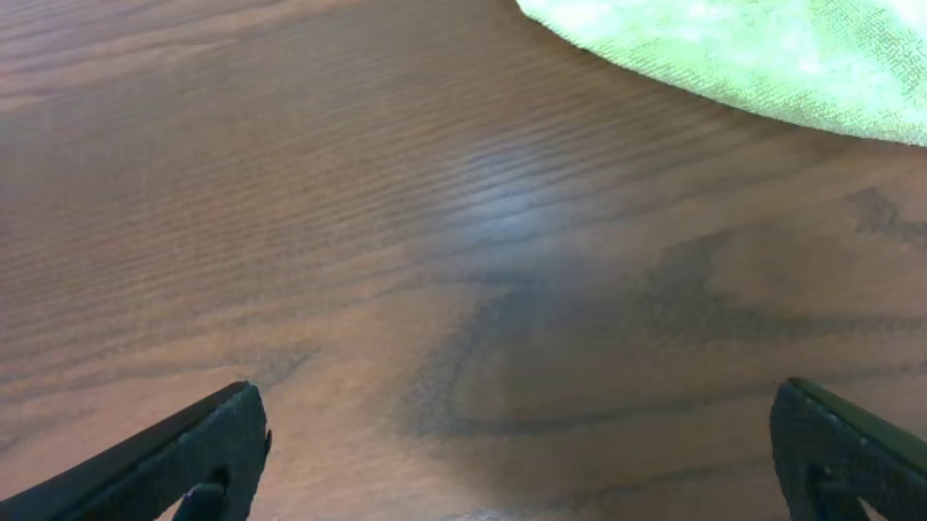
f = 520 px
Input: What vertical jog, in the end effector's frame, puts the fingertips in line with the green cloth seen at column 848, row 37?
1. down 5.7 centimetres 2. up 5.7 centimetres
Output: 2. up 5.7 centimetres
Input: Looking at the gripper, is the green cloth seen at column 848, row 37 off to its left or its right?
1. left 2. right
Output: 2. right
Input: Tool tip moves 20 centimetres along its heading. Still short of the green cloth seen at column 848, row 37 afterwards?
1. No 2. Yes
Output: 1. No
